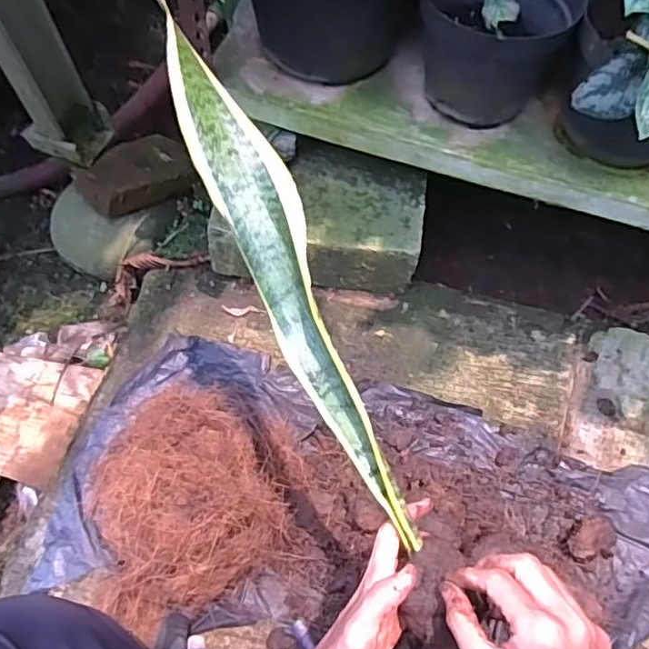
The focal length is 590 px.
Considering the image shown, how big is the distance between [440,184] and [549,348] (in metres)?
0.398

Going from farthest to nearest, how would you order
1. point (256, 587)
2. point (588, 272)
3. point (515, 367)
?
point (588, 272) → point (515, 367) → point (256, 587)

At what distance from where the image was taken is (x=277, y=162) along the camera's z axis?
16.70 inches

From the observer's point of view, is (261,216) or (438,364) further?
(438,364)

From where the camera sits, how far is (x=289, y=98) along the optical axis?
745 mm

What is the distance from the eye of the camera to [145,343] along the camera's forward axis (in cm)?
74.9

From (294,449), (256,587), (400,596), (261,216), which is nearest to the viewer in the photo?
(400,596)

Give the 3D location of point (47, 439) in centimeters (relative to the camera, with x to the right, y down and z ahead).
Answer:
(-32.7, 13.9, 69.7)

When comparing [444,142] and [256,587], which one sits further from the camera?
[444,142]

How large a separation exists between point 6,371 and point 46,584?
0.263 m

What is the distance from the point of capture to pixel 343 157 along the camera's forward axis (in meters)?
0.834

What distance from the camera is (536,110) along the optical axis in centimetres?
75.2

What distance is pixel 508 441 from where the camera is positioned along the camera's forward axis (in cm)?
66.0

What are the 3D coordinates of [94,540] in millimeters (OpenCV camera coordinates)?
(-243, 230, 606)

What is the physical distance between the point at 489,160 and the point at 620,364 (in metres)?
0.303

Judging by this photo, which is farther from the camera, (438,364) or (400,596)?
(438,364)

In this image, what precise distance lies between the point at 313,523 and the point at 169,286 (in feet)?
1.207

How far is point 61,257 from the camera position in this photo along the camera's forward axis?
915 mm

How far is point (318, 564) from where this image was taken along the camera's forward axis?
0.581 m

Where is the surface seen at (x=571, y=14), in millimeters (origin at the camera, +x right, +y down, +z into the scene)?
(270, -332, 680)

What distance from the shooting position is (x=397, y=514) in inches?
16.03

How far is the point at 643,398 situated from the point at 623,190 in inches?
9.78

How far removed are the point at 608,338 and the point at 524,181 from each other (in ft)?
0.776
